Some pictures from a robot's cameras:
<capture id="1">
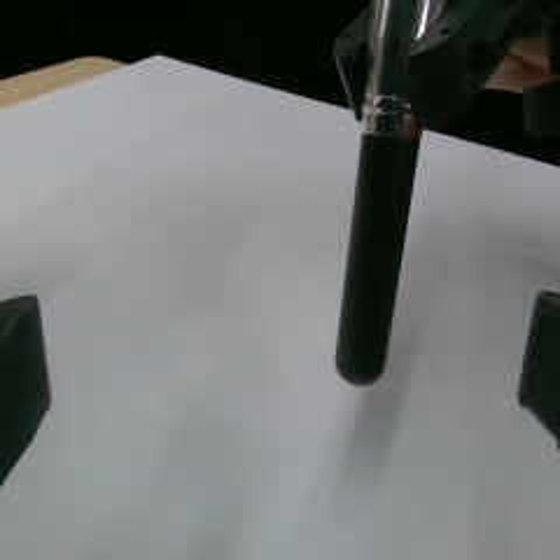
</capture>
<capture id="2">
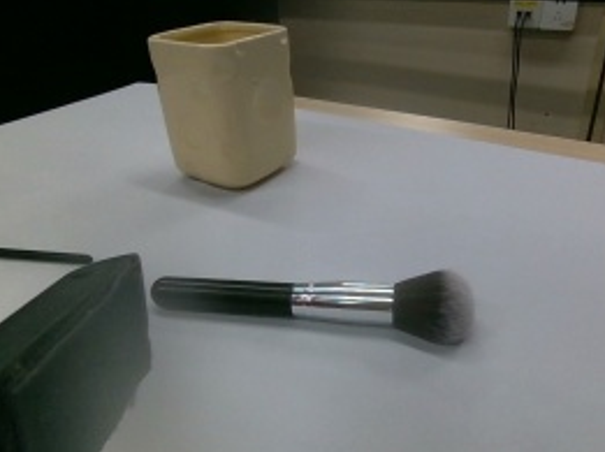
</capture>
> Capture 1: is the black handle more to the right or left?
Right.
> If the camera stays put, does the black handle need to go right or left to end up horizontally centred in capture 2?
Right.
